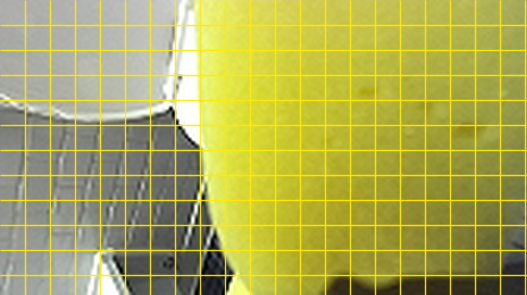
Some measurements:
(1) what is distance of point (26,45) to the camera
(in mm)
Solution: about 452 millimetres
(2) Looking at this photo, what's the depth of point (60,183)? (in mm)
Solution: about 769 millimetres
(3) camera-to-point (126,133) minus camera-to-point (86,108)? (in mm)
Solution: about 345 millimetres
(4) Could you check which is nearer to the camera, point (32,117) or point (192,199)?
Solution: point (32,117)
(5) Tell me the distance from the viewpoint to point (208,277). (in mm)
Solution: about 1173 millimetres
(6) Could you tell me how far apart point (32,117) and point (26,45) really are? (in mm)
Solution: about 307 millimetres
